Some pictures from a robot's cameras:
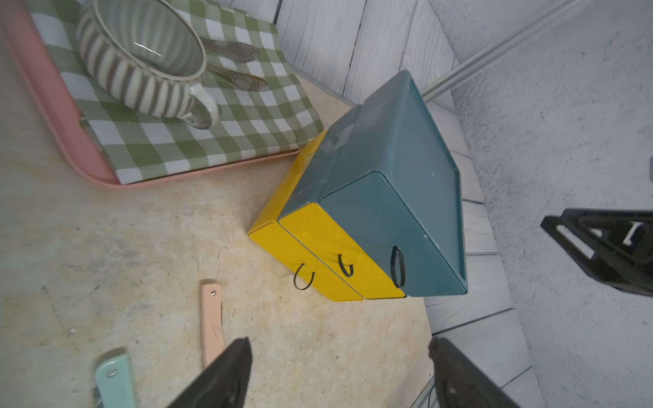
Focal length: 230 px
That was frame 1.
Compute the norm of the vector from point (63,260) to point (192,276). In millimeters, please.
101mm
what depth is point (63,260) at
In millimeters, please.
195mm
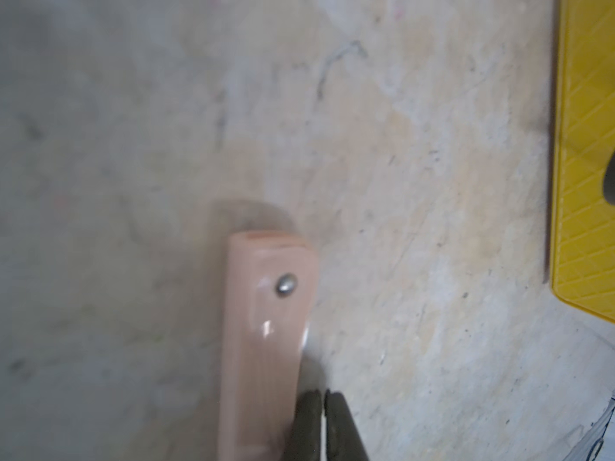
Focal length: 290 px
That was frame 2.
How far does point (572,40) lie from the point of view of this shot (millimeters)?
104mm
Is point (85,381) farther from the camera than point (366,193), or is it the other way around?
point (366,193)
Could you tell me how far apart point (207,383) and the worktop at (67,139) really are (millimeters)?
57mm
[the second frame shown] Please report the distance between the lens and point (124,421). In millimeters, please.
65mm
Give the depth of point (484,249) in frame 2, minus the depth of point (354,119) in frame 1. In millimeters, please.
-178mm
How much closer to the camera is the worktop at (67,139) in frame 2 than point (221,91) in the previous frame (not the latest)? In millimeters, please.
287mm
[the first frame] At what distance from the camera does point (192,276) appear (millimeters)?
263mm
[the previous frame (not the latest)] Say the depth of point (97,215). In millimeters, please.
217mm
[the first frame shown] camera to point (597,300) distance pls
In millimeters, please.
482mm
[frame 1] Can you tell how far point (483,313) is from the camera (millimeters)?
618mm
